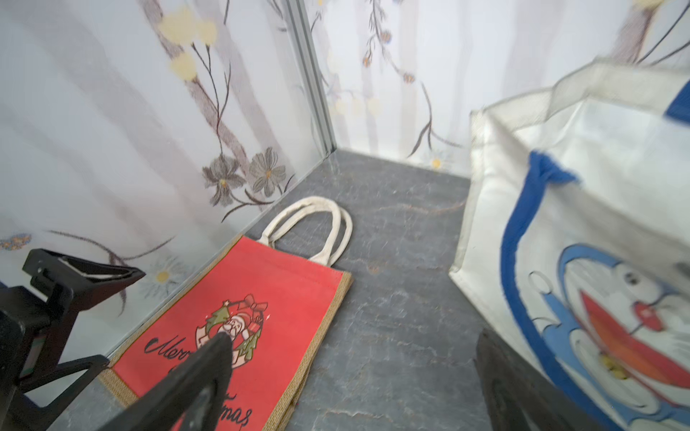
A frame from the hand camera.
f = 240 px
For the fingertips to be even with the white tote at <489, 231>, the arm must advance 17.0 cm.
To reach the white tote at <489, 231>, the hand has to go right.
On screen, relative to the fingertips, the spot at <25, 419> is lower.
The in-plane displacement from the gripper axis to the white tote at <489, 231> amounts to 15.2 cm to the right and 5.4 cm down.
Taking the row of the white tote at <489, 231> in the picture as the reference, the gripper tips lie below it.
